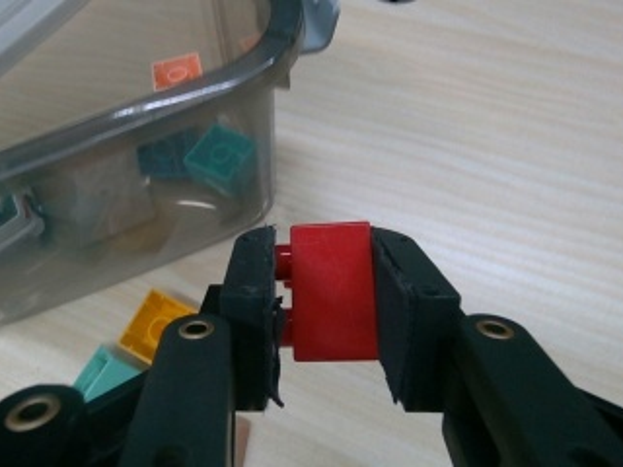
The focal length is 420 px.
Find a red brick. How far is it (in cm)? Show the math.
Pixel: (331, 287)
Opposite edges: (322, 225), (331, 361)
Size in the image = sqrt((331 - 322)^2 + (361 - 225)^2) = 136 px
True size ≈ 3.3 cm
Distance = focal length * true size / size in the image = 420 * 3.3 / 136 = 10.2 cm
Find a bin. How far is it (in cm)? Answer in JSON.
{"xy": [115, 121], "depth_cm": 12.3}
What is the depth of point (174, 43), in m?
0.32
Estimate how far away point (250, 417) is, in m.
0.21
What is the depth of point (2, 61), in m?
0.32
